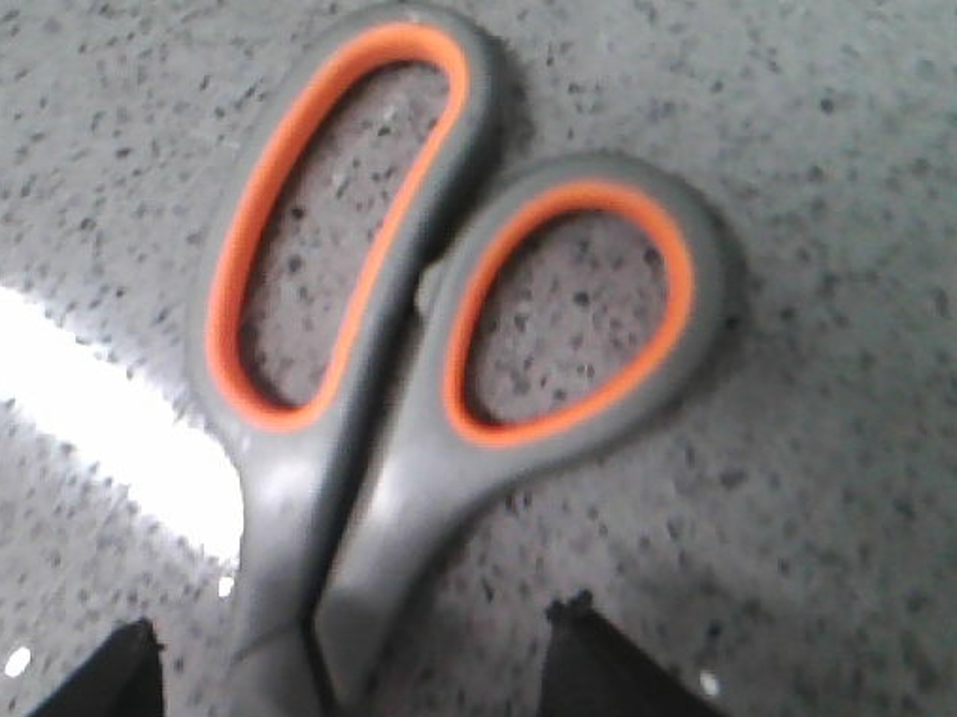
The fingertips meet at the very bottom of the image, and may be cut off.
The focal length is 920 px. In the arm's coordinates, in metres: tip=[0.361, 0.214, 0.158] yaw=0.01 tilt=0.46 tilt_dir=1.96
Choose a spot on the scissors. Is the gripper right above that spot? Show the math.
Scissors: pixel (346, 523)
Where the gripper would land: (394, 648)
Gap right in the image ≈ -0.008 m
Gap up in the image ≈ 0.020 m
Image right, in the arm's axes = (cos(yaw), sin(yaw)) = (cos(0.01), sin(0.01)) = (1.000, 0.010)
Image up, in the arm's axes = (-sin(yaw), cos(yaw)) = (-0.010, 1.000)
Move = gap right × image right + gap up × image up = -0.008 × (1.000, 0.010) + 0.020 × (-0.010, 1.000) = (-0.008, 0.020) m
Goal = tip + move = (0.361, 0.214) + (-0.008, 0.020) = (0.353, 0.234) m
Length of the move = √((-0.008)² + 0.020²) = 0.022 m
Lined up (within 0.02 m)? 0.022 ≥ 0.02, so no
